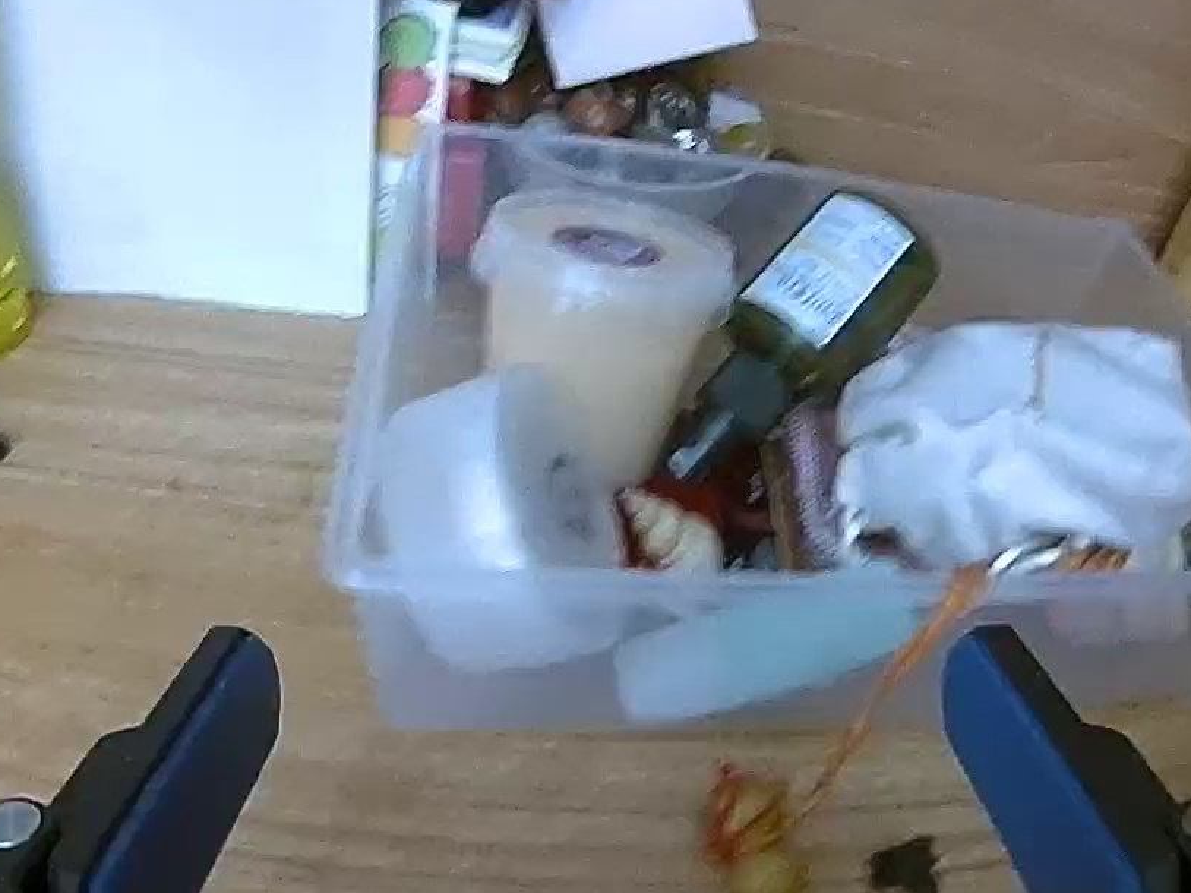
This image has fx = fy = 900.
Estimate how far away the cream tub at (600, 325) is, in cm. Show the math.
Actual size ≈ 6.0 cm
Edge pixels: (473, 264), (691, 371)
Size in the image = sqrt((691 - 473)^2 + (371 - 264)^2) = 243 px
Depth = focal length * actual size / size in the image = 900 * 6.0 / 243 = 22.2 cm
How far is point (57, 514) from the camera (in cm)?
22.1
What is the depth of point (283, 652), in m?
0.209
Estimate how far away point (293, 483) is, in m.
0.247
